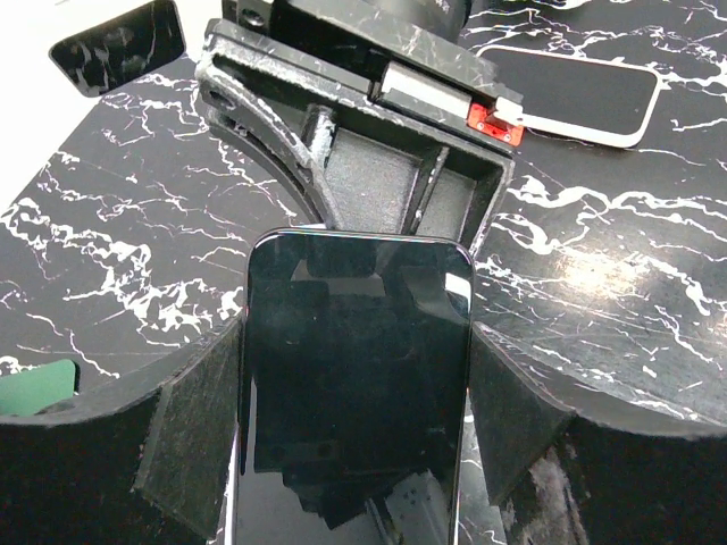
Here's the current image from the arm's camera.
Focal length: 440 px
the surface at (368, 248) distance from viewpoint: 0.131 m
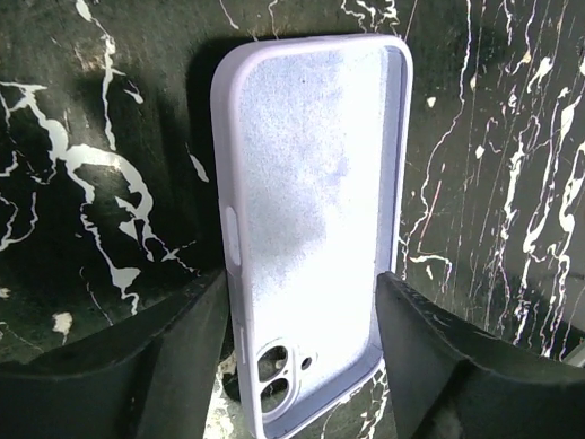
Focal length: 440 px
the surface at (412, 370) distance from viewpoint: 0.096 m
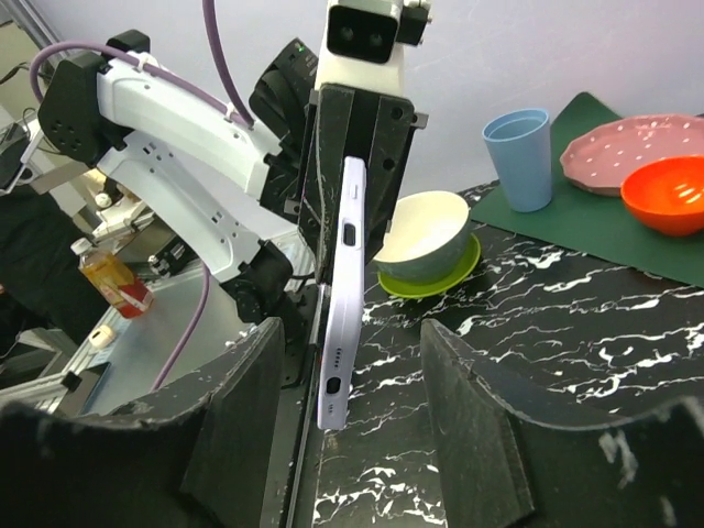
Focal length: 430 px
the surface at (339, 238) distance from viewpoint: 0.188 m
